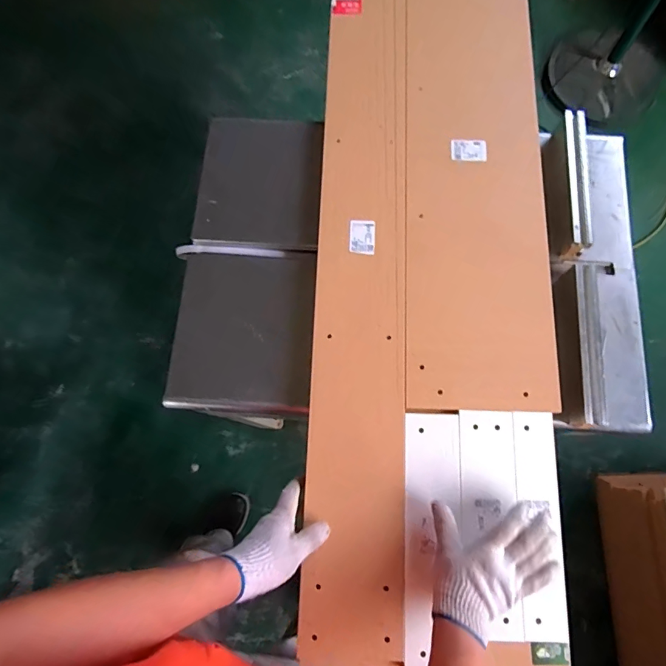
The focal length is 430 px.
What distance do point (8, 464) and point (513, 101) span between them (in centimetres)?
172.7

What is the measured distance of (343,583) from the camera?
1.860 ft

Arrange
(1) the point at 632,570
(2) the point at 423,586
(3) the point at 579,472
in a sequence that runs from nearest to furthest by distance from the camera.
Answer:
(2) the point at 423,586, (1) the point at 632,570, (3) the point at 579,472

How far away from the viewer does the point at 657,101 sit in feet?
4.944

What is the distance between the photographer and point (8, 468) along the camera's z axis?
1.432 m

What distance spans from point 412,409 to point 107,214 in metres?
1.533

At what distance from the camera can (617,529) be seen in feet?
3.451

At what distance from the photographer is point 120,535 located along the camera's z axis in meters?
1.286

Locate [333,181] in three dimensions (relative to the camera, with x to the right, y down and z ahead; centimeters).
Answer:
(0.6, -24.6, 71.9)

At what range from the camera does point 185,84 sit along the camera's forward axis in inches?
70.01

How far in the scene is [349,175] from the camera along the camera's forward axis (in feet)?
2.364

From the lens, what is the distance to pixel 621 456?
4.237 feet

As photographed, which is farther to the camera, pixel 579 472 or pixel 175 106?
pixel 175 106

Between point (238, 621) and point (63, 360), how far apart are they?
0.984 meters

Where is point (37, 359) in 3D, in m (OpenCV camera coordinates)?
(-0.917, 0.089, 1.418)

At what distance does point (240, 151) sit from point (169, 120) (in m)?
1.281

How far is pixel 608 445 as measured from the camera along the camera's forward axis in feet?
4.293

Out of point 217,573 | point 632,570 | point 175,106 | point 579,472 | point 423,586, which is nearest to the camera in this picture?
point 217,573

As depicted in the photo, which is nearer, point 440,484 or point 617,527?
point 440,484

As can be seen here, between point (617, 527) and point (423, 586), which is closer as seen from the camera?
point (423, 586)

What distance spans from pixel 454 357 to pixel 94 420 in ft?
4.188

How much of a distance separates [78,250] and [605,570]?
6.554 feet

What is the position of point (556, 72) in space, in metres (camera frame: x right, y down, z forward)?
(0.830, -0.951, 1.561)
